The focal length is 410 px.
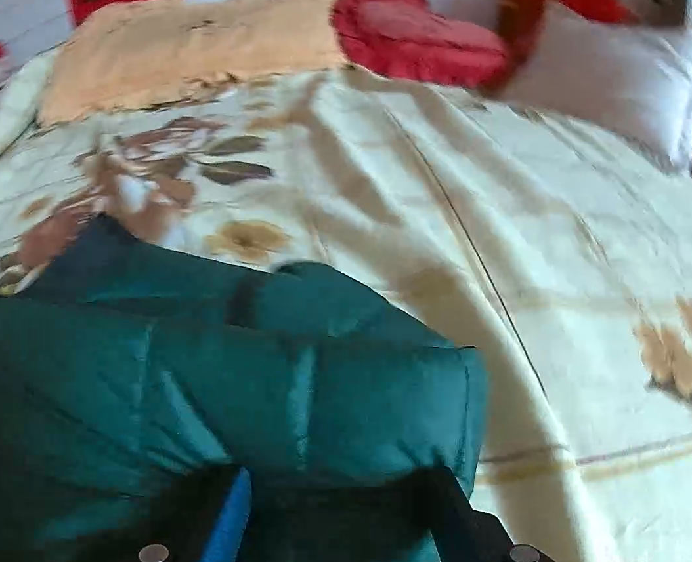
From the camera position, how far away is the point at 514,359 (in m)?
0.162

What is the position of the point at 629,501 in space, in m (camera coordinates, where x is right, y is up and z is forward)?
(0.127, -0.087, 0.125)

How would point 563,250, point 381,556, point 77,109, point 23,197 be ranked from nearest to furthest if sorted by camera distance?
point 381,556 → point 563,250 → point 23,197 → point 77,109

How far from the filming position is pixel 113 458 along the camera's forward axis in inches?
3.95

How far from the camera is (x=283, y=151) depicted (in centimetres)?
33.0

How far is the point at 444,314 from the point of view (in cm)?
18.5

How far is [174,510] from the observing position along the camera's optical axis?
0.095 metres

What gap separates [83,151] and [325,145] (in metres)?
0.295

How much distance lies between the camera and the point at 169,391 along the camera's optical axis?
10.7 cm

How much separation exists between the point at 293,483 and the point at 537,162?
351 mm

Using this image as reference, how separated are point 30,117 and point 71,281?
846 millimetres

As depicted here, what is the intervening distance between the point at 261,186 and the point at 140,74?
62.3 centimetres

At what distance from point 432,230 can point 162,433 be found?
186 millimetres

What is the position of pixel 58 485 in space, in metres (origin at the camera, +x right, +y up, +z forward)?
(-0.094, -0.060, 0.094)

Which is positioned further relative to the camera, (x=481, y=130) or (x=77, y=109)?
(x=77, y=109)

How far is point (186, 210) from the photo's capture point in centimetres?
26.3

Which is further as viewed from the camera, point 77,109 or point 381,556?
point 77,109

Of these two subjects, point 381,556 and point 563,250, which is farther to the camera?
point 563,250

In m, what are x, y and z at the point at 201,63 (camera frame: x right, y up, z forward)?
(-0.262, 0.434, 0.667)

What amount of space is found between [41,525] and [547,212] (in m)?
0.338

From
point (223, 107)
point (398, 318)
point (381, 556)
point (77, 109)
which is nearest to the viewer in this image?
point (381, 556)

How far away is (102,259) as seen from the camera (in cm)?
17.5

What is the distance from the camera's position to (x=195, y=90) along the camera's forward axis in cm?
67.8
